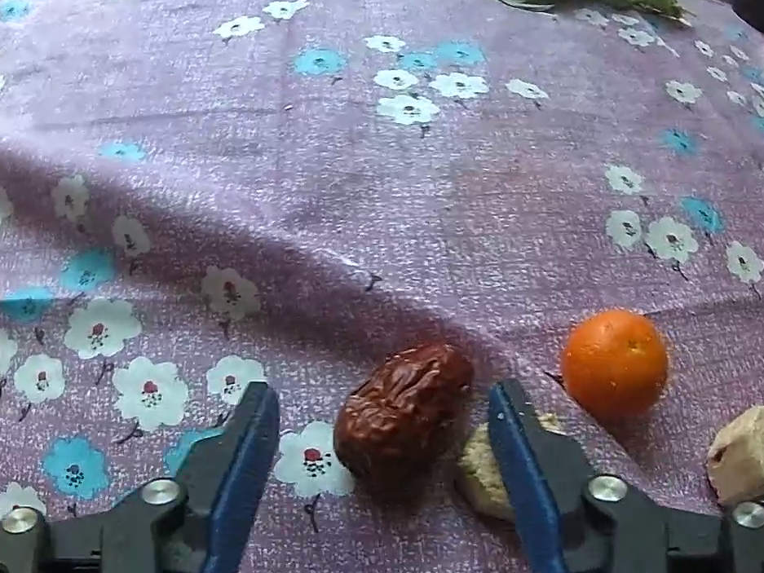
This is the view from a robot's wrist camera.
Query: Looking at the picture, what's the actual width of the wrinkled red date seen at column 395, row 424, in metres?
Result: Roughly 0.027 metres
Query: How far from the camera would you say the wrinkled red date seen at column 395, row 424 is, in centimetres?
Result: Roughly 11.6 centimetres
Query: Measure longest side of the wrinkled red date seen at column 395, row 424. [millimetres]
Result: Roughly 42 millimetres
